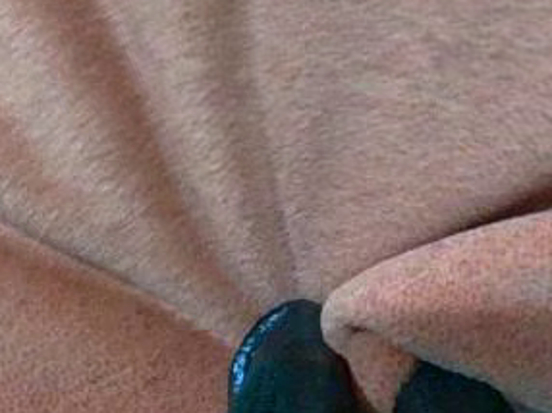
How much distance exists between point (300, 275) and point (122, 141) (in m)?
0.03

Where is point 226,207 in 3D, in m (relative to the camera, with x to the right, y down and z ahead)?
(-0.006, 0.000, 0.090)

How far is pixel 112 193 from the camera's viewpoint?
9.2 cm

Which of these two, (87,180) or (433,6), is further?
(87,180)

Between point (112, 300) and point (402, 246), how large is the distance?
41 millimetres

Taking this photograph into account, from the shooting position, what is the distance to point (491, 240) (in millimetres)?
69

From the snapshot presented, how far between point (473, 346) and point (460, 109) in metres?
0.02

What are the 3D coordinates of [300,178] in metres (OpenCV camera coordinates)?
(0.003, -0.003, 0.083)

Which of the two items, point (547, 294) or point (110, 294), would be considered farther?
point (110, 294)

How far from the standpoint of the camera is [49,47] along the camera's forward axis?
0.279ft

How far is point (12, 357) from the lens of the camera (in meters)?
0.10

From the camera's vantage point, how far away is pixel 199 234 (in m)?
0.09

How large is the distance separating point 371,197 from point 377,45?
15 millimetres

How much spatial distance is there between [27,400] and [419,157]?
5.9 cm

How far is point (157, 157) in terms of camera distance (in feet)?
0.29

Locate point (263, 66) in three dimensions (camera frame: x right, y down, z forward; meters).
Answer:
(-0.001, -0.013, 0.078)

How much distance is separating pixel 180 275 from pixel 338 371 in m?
0.03

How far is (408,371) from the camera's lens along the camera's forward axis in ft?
0.25

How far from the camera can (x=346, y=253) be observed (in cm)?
8.2

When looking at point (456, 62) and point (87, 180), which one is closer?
point (456, 62)

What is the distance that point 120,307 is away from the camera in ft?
0.33
